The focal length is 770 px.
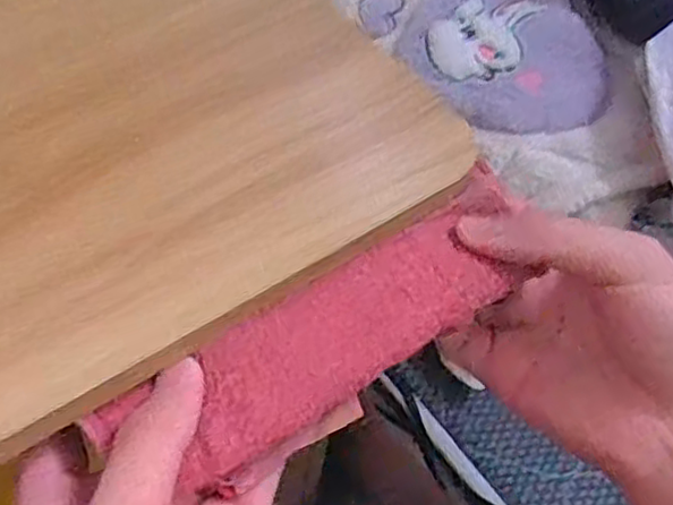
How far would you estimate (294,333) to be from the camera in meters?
0.279

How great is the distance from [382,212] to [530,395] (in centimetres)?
10.4

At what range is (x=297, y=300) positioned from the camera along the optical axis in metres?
0.282

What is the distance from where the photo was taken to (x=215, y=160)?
12.45 inches

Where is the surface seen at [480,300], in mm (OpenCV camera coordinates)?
(57, 19, 304)

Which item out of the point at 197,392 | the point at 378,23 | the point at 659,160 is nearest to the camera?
the point at 197,392

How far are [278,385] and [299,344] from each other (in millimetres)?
16

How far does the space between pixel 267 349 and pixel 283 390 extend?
1.6 cm

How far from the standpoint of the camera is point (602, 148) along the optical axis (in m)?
0.568

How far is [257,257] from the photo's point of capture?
0.289 meters

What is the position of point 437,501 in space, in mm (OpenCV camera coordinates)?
(84, 205, 633)

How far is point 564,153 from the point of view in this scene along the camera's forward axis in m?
0.569

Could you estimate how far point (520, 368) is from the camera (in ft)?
1.089

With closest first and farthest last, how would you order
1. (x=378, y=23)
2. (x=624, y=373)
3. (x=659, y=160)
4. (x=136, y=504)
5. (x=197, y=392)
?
(x=136, y=504) < (x=197, y=392) < (x=624, y=373) < (x=659, y=160) < (x=378, y=23)

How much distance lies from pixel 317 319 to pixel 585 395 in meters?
0.119

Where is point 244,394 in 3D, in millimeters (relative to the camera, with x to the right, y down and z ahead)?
(-33, 50, 272)

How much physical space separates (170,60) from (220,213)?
9.0cm

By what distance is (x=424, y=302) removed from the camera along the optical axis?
0.292 m

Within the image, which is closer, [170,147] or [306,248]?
[306,248]

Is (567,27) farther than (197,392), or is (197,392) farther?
(567,27)

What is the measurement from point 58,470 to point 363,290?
0.409 ft

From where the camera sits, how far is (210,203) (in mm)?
305

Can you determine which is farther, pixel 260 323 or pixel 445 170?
pixel 445 170
